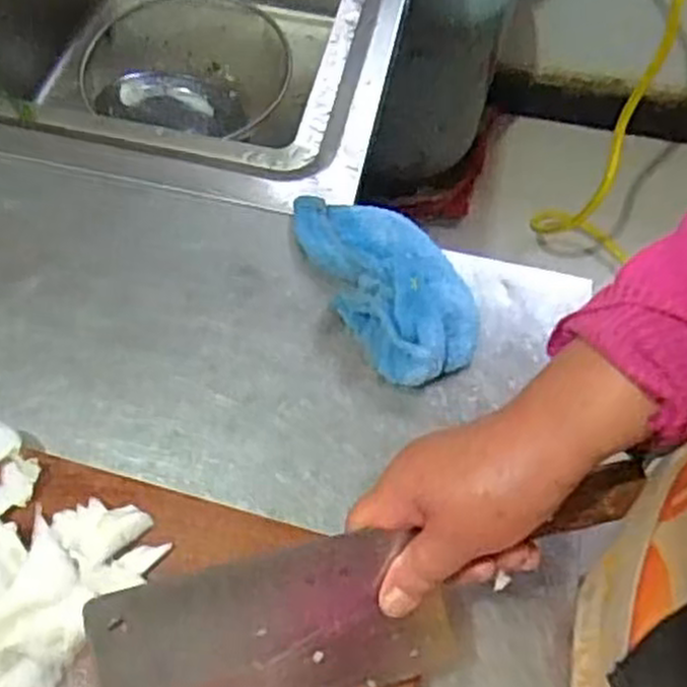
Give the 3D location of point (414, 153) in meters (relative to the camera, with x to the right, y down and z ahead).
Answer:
(0.130, -0.353, 1.468)

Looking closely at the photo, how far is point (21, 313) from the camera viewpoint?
607 mm

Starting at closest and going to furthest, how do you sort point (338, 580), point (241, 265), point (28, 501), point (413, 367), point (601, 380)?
point (601, 380) < point (338, 580) < point (28, 501) < point (413, 367) < point (241, 265)

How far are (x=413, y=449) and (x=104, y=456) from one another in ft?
0.78

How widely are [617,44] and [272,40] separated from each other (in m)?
0.99

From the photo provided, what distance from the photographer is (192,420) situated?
580 mm

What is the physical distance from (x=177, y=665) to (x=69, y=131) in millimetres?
474

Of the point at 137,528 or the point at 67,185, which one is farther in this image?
the point at 67,185

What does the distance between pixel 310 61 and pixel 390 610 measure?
82.1 centimetres

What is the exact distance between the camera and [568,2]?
61.43 inches

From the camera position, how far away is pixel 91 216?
2.171ft

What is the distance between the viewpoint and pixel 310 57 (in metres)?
1.08

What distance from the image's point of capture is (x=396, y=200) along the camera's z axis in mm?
1541

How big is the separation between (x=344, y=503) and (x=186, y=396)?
136 millimetres

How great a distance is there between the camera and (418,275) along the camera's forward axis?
60.4 cm

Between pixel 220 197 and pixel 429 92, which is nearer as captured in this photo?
pixel 220 197

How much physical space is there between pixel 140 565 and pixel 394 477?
17.1cm

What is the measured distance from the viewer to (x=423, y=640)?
0.47 meters

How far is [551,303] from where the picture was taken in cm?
65.6

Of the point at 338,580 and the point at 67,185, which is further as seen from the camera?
the point at 67,185

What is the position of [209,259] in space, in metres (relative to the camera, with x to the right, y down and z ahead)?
(-0.114, -0.071, 0.661)

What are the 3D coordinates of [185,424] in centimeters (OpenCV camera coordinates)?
(-11.5, 5.8, 57.9)

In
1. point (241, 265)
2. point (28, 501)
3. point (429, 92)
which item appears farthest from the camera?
point (429, 92)
